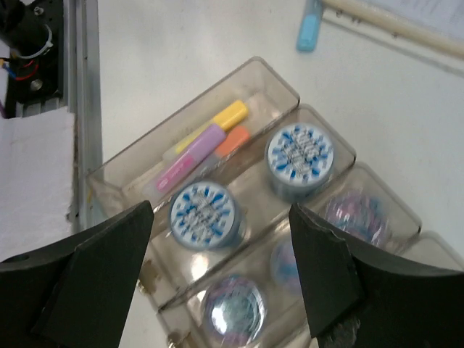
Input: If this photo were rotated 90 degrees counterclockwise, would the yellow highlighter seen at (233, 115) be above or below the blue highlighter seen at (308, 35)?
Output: below
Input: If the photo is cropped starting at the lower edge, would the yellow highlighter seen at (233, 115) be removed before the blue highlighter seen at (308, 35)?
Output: yes
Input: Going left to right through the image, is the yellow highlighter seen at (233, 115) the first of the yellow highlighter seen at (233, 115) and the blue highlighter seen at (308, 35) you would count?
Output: yes
